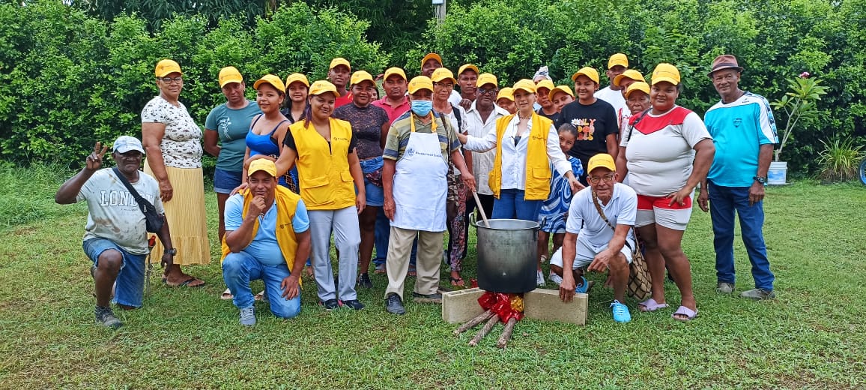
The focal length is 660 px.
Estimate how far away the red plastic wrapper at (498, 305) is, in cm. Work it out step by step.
Edge pixels: (478, 302), (523, 306)
Real size ≈ 33.5 cm
Size in pixels = √((523 − 478)² + (306 − 302)²) = 45 px
Depth = focal length × real size ÷ size in pixels = 660 × 33.5 ÷ 45 = 491.3 cm
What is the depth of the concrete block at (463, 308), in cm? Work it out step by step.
Edge pixels: (441, 310), (484, 311)
Real size ≈ 31.1 cm
Size in pixels = √((484 − 441)² + (311 − 310)²) = 43 px
Depth = focal length × real size ÷ size in pixels = 660 × 31.1 ÷ 43 = 477.3 cm
